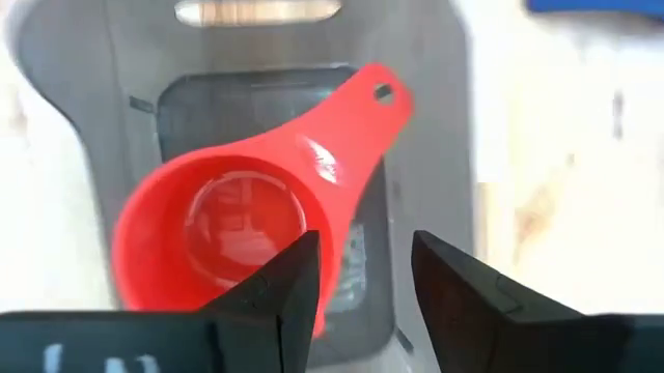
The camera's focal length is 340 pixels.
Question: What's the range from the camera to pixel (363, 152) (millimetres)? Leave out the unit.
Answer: 137

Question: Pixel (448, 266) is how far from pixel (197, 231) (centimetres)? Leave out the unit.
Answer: 12.3

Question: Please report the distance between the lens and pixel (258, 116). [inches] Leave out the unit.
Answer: 7.4

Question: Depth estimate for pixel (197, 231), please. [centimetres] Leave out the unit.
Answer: 15.9

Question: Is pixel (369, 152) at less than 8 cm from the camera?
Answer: no

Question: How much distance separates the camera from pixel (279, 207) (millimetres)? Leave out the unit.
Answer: 165

